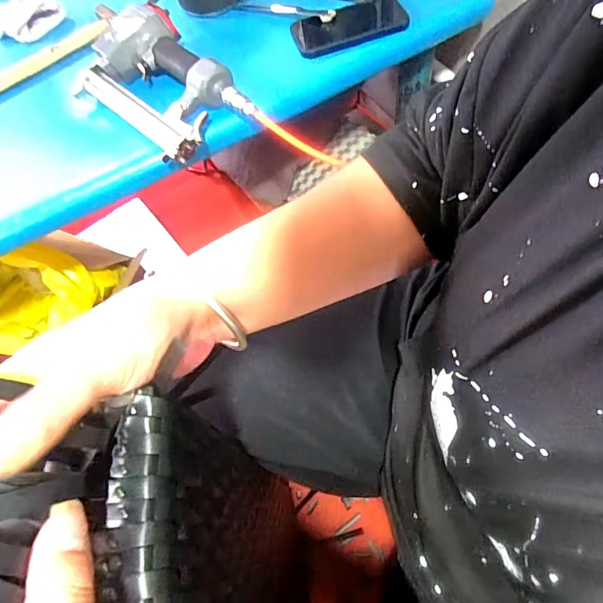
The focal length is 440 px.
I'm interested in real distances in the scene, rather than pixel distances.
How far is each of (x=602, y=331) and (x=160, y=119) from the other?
54.9 cm

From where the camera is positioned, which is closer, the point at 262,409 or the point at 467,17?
the point at 262,409

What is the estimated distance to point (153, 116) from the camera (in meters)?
0.565

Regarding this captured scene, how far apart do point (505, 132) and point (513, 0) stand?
2.088ft

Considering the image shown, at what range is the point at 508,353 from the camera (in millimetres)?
202

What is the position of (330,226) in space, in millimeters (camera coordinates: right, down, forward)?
(19, -45, 262)

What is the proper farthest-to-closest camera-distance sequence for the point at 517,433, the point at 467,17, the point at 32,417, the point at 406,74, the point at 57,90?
the point at 406,74, the point at 57,90, the point at 467,17, the point at 517,433, the point at 32,417

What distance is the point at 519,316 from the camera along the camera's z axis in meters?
0.193

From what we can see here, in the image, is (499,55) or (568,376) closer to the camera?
(568,376)

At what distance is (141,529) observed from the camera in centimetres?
19.1

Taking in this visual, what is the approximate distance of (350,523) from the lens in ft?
2.637

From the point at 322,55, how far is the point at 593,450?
61.2cm

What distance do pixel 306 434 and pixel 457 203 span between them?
24.1 cm

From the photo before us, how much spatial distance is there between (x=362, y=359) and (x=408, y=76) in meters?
0.609

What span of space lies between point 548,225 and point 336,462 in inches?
12.25

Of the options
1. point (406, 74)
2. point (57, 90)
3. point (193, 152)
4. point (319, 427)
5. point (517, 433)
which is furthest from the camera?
point (406, 74)

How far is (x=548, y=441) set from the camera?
0.602 ft

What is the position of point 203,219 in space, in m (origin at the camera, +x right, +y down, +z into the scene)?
(-0.267, -0.232, 1.242)

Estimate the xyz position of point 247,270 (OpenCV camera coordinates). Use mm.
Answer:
(-29, -18, 247)

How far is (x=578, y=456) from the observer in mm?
173

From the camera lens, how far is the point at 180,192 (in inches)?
47.20

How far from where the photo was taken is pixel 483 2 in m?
0.632

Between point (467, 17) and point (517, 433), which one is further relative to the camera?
point (467, 17)
